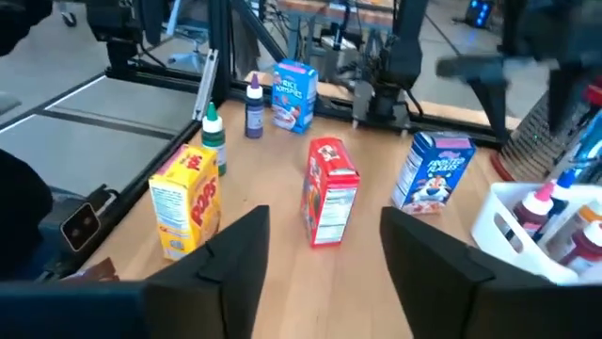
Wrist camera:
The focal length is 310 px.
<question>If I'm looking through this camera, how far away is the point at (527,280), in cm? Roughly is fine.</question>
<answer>6 cm</answer>
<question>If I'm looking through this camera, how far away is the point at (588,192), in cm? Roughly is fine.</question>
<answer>43 cm</answer>
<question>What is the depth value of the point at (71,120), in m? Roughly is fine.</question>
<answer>1.98 m</answer>
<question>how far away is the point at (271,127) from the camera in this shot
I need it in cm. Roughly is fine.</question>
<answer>62 cm</answer>
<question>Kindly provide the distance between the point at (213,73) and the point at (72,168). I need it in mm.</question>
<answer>1450 mm</answer>
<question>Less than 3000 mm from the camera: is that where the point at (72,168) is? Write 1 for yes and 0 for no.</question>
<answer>1</answer>
